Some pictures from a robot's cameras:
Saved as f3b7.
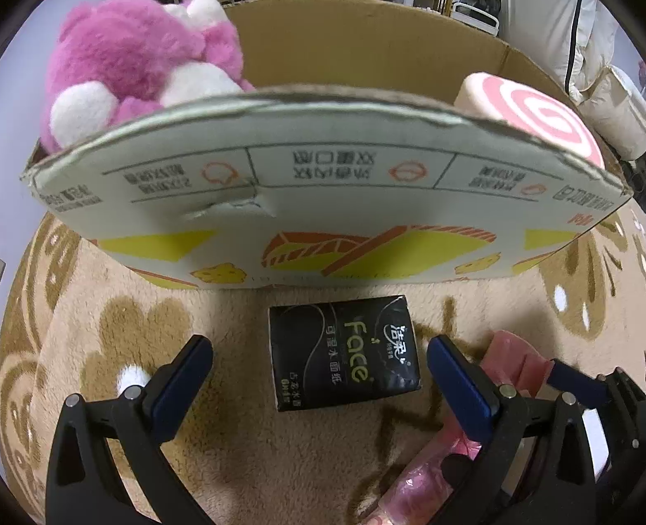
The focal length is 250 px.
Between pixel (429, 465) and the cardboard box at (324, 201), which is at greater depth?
Depth comparison of pixel (429, 465) and the cardboard box at (324, 201): the farther is pixel (429, 465).
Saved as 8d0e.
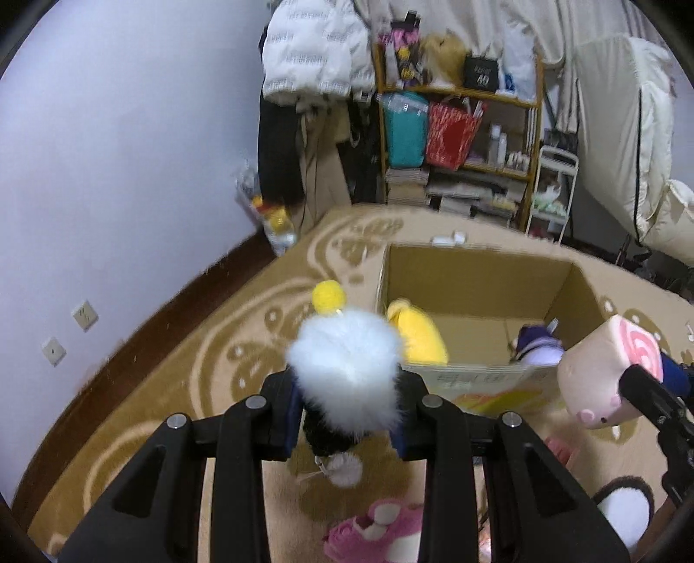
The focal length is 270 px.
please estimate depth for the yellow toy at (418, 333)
The image puts the yellow toy at (418, 333) at a depth of 0.250 m.
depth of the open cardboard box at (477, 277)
The distance from the camera to the open cardboard box at (477, 277) comes out to 0.281 m.
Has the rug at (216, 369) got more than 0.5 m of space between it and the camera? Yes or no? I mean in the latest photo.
no
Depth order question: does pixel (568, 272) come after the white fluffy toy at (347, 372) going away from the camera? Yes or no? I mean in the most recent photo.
yes
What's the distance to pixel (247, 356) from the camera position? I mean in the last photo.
The depth of pixel (247, 356) is 0.327 m.
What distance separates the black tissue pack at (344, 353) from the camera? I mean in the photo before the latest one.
The camera is separated from the black tissue pack at (344, 353) by 0.101 m.
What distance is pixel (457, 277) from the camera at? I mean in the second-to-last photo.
The distance from the camera to pixel (457, 277) comes out to 0.131 m.
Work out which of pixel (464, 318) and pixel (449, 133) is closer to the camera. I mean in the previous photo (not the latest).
Of the two, pixel (464, 318) and pixel (449, 133), the one nearest the camera is pixel (449, 133).
